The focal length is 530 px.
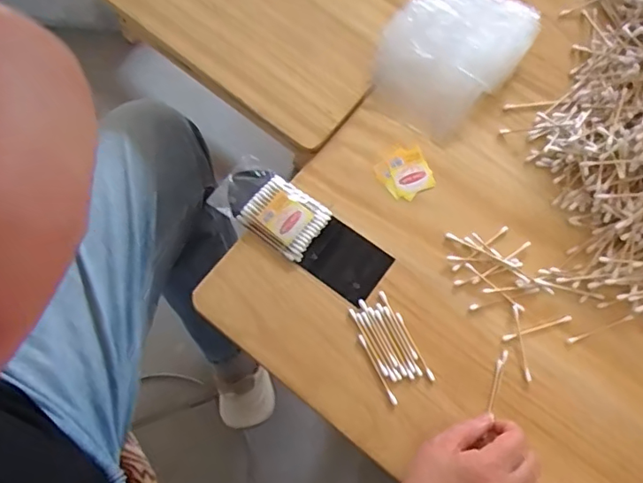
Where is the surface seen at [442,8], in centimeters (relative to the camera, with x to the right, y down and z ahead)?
(13.0, -25.0, 56.1)

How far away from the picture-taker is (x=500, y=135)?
54.5 centimetres

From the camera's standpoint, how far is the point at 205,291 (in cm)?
52.1

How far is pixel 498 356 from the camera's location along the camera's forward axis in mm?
496

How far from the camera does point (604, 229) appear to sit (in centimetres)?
50.1

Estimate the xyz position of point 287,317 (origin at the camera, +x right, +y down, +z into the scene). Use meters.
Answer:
(-0.032, 0.072, 0.512)

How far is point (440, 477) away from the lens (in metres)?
0.433

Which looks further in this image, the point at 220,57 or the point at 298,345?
the point at 220,57

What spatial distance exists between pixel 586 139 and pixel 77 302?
20.21 inches

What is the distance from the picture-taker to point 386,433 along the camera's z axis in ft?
1.577

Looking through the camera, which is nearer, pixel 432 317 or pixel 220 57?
pixel 432 317

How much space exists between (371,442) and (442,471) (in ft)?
0.231

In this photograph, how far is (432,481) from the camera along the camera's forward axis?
0.433 metres

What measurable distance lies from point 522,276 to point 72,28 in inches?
37.41

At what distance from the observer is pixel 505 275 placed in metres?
0.510

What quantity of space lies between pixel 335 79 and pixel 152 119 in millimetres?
206

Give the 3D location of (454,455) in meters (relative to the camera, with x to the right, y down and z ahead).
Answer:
(0.111, 0.178, 0.444)

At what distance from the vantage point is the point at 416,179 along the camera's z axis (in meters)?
0.538

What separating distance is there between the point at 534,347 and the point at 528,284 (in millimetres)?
59

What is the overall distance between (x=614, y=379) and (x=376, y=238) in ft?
0.855
